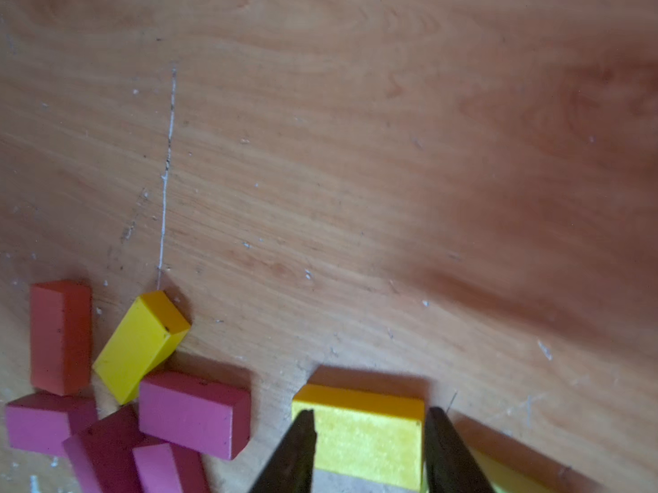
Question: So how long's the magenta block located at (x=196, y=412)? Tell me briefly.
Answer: Roughly 6.6 cm at its longest.

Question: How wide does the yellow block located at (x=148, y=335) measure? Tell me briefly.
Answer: Around 3.1 cm, I'd say.

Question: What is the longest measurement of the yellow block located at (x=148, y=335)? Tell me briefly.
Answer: I'd guess 6.2 cm.

